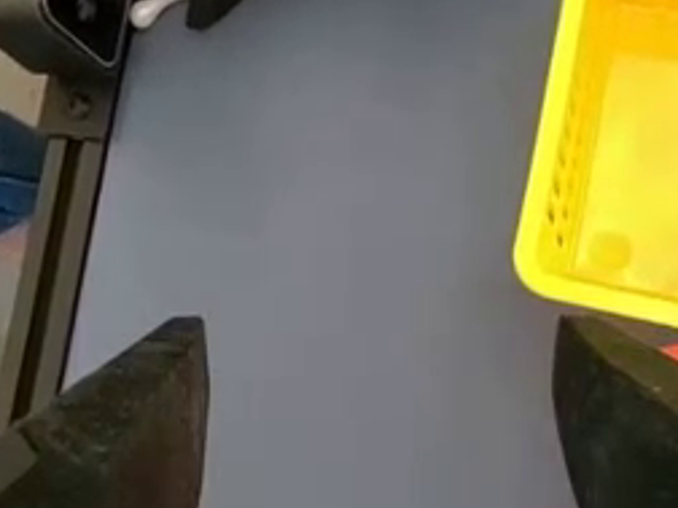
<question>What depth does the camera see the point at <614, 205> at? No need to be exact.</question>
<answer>250 mm</answer>
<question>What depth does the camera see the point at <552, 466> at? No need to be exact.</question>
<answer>243 mm</answer>
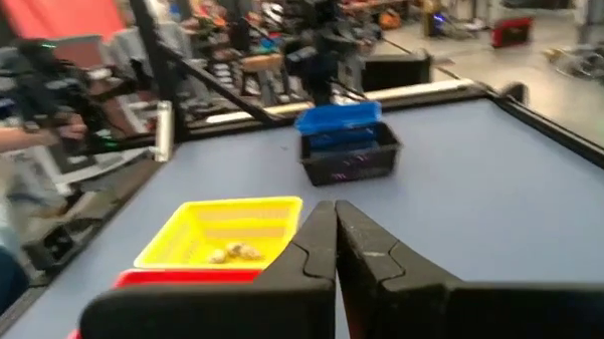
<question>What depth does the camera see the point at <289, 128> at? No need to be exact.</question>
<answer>774 mm</answer>
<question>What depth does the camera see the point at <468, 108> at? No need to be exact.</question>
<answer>695 mm</answer>
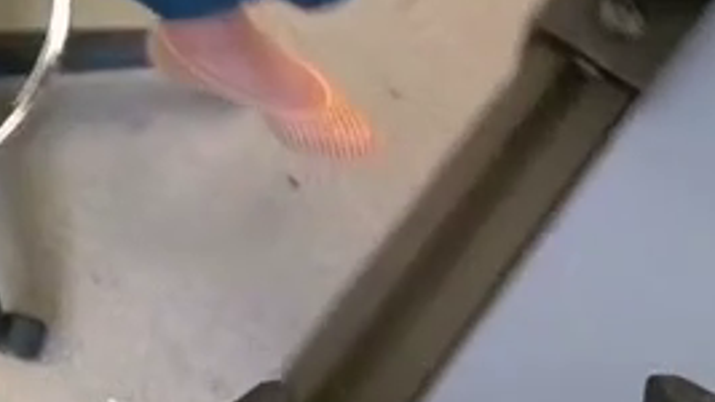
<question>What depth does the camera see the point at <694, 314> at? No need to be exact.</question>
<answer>146 mm</answer>
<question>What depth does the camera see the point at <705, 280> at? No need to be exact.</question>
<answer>148 mm</answer>
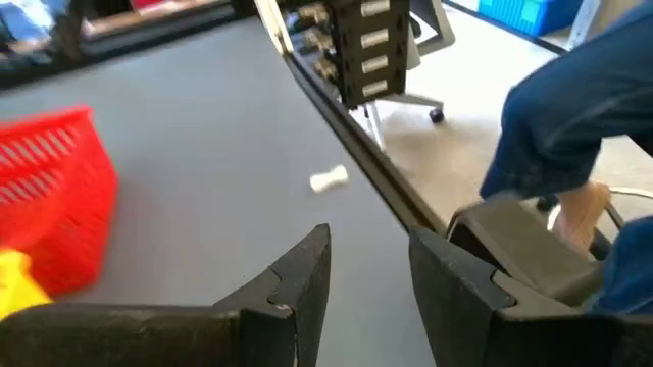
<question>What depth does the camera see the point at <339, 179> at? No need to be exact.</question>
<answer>222 mm</answer>
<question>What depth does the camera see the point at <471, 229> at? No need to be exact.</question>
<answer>123 mm</answer>
